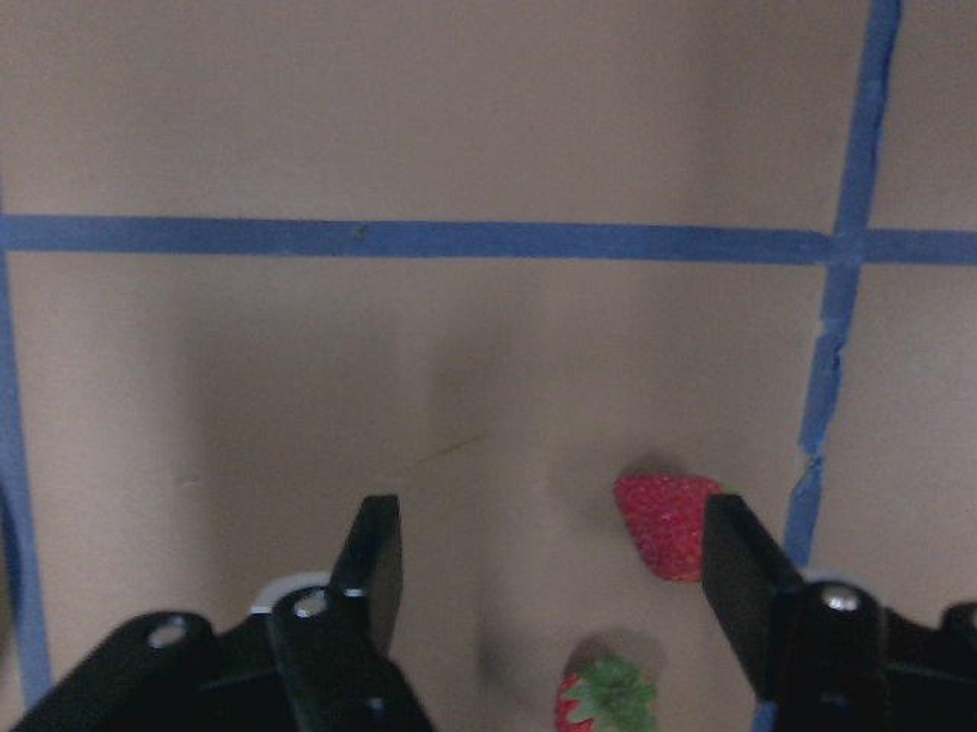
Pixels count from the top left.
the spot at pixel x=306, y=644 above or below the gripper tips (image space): below
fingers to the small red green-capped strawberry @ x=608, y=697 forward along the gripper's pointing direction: 4.3 centimetres
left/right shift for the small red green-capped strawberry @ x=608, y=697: 2.0 centimetres to the right
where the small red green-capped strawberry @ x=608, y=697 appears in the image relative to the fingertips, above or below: below
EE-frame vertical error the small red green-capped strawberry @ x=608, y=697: 7.3 centimetres down
